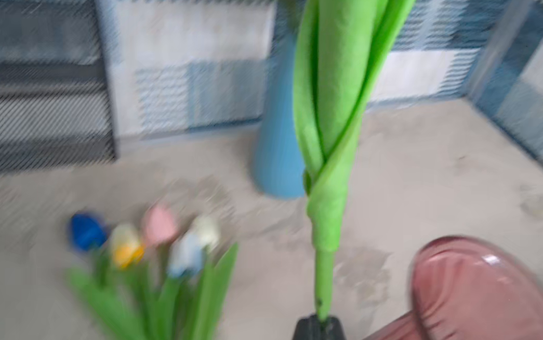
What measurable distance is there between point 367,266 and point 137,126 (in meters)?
0.40

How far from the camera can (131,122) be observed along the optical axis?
0.56m

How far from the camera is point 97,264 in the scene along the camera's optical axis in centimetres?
41.5

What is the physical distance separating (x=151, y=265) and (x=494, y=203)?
54.5 centimetres

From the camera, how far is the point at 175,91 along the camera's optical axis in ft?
1.82

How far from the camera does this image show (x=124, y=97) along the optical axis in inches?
20.99

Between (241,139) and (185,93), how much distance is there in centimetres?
11.0

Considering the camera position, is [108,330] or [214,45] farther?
[214,45]

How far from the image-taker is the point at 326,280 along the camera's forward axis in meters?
0.10

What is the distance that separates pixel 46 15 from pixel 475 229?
641mm

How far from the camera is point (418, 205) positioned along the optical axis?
544 millimetres

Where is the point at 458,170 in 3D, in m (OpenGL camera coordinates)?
(0.352, 0.000, -0.617)

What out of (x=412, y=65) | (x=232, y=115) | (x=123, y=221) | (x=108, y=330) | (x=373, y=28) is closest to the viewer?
(x=373, y=28)

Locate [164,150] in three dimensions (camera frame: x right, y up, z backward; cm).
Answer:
(-15.6, 3.0, -55.1)

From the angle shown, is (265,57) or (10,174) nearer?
(10,174)

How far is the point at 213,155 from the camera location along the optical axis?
1.819ft

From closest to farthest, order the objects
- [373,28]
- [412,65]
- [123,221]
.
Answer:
1. [373,28]
2. [123,221]
3. [412,65]

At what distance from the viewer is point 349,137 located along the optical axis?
0.07 m

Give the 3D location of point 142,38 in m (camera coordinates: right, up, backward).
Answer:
(-0.170, 0.167, -0.485)

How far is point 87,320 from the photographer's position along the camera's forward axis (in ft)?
1.28

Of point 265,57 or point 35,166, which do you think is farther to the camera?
point 265,57

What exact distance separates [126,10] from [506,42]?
2.563 ft

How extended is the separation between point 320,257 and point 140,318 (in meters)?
0.33
